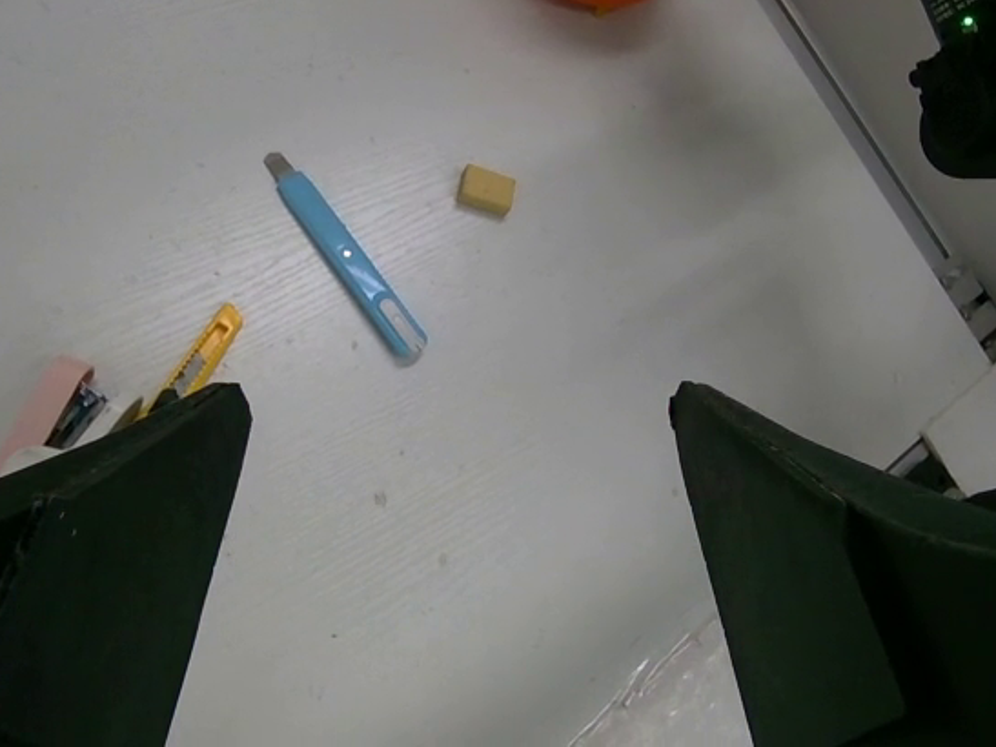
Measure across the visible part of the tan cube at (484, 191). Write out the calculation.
Physical size ≈ 3.4 cm
Edges: (459, 182), (512, 201)
Size in pixels = √((512 - 459)² + (201 - 182)²) = 56 px
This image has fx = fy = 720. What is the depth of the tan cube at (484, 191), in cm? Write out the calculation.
Distance = focal length · physical size / size in pixels = 720 · 3.4 / 56 = 43.7 cm
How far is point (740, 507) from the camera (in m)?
0.11
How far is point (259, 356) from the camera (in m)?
0.37
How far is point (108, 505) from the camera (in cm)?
9.6
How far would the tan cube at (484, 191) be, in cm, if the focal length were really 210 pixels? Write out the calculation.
Distance = focal length · physical size / size in pixels = 210 · 3.4 / 56 = 12.8 cm
